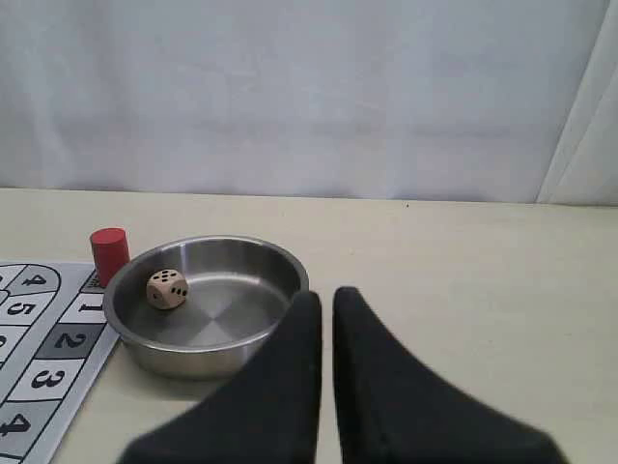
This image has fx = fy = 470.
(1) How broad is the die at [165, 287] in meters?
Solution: 0.039 m
